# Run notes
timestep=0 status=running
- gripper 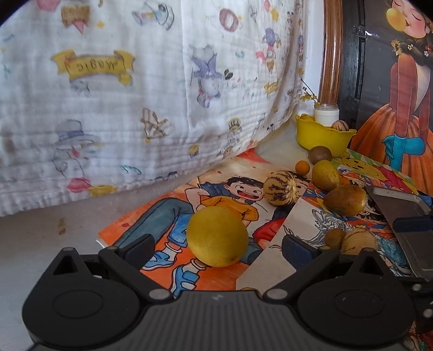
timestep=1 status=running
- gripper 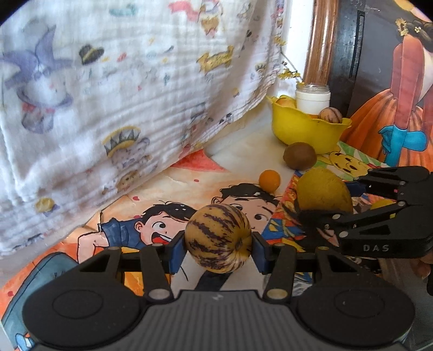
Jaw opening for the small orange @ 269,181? ~32 millimetres
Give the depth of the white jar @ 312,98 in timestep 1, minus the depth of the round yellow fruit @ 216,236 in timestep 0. 195 millimetres
